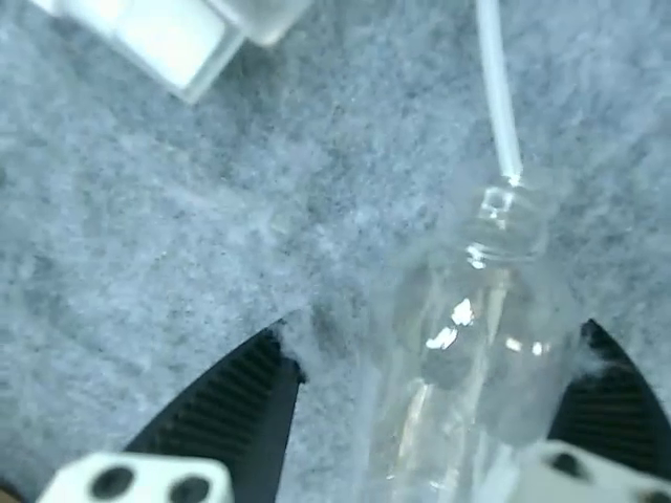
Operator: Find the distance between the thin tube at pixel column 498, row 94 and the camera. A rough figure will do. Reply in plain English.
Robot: The thin tube at pixel column 498, row 94 is at a depth of 4 inches.
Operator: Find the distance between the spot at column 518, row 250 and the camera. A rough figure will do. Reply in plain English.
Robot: The spot at column 518, row 250 is at a depth of 4 inches.
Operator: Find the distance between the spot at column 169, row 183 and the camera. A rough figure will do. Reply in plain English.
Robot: The spot at column 169, row 183 is at a depth of 4 inches.
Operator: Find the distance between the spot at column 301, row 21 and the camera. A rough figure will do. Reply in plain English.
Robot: The spot at column 301, row 21 is at a depth of 4 inches.
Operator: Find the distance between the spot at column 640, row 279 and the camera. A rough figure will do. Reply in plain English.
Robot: The spot at column 640, row 279 is at a depth of 5 inches.
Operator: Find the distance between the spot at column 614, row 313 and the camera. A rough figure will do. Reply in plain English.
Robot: The spot at column 614, row 313 is at a depth of 5 inches.
